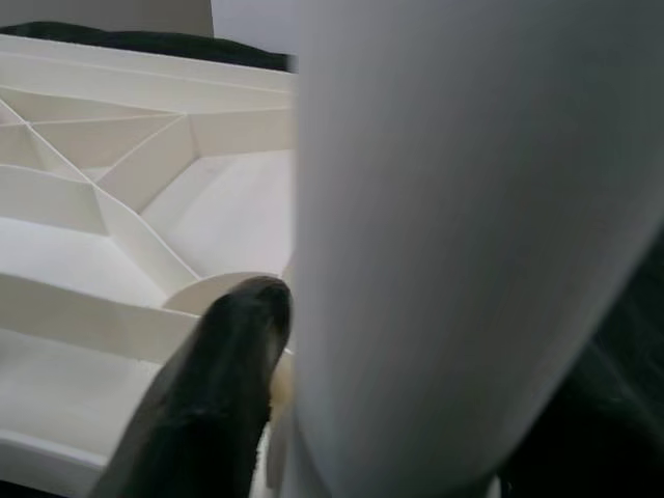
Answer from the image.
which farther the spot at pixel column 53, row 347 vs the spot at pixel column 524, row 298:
The spot at pixel column 53, row 347
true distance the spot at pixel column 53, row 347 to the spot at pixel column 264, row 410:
12 centimetres
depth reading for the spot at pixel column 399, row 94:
4 centimetres
